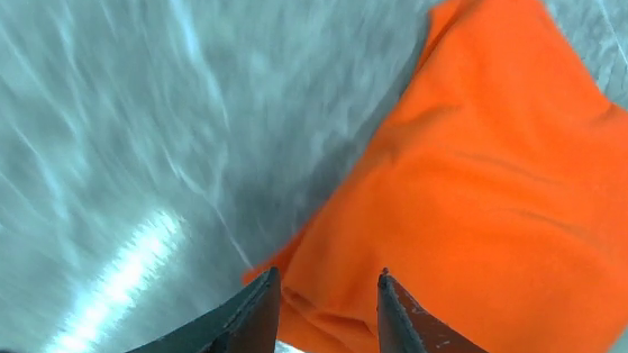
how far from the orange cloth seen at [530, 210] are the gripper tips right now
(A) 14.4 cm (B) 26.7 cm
A
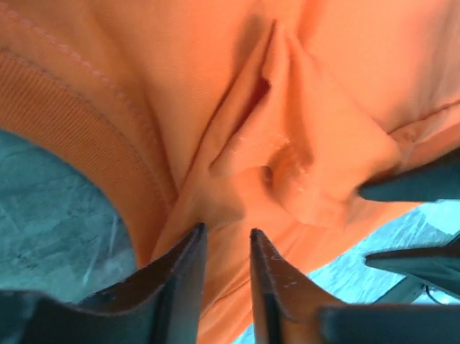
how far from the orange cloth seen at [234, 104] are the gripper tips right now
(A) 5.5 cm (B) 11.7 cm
A
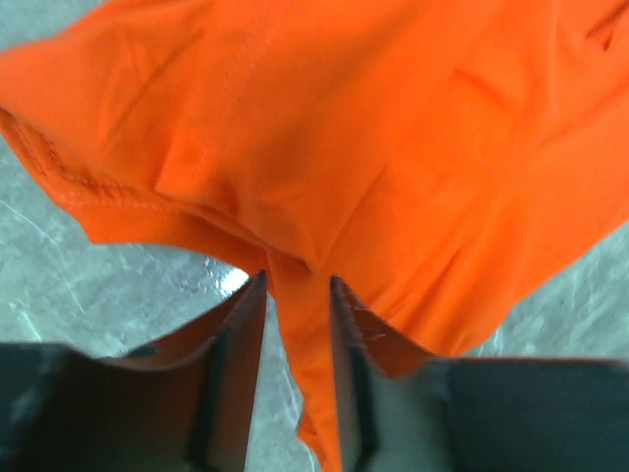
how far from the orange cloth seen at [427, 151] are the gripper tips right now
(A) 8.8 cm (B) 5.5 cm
A
